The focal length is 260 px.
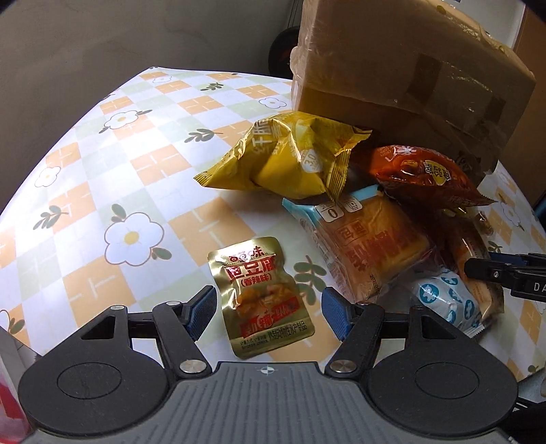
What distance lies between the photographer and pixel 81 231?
0.642ft

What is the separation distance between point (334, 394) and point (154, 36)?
1208 mm

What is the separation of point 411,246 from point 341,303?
0.335 feet

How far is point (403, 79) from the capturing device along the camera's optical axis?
198 mm

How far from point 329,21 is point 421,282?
23.9cm

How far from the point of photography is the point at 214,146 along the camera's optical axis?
0.288m

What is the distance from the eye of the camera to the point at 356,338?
2.93 inches

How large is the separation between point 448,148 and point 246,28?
4.269 feet

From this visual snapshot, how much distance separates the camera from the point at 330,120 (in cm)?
21.6

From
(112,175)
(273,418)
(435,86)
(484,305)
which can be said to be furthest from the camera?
(112,175)

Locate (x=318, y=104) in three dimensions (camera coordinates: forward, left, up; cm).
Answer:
(24.2, -5.1, 13.3)

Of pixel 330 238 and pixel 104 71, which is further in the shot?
pixel 104 71

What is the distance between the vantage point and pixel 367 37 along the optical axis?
0.172 metres

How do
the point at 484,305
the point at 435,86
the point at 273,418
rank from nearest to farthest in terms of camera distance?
the point at 273,418, the point at 484,305, the point at 435,86

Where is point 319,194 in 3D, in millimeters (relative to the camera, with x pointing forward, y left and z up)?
(191, -38, 28)

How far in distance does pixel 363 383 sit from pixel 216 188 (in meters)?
0.193

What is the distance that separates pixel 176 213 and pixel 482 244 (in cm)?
30.9

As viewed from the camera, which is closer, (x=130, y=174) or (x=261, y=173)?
(x=261, y=173)

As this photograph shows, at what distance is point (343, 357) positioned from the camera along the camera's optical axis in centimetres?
6.5

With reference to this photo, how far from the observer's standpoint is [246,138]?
0.208m

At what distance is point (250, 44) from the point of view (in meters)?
1.144

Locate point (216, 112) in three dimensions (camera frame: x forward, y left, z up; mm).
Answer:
(339, 77, 174)

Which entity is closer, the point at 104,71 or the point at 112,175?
the point at 112,175
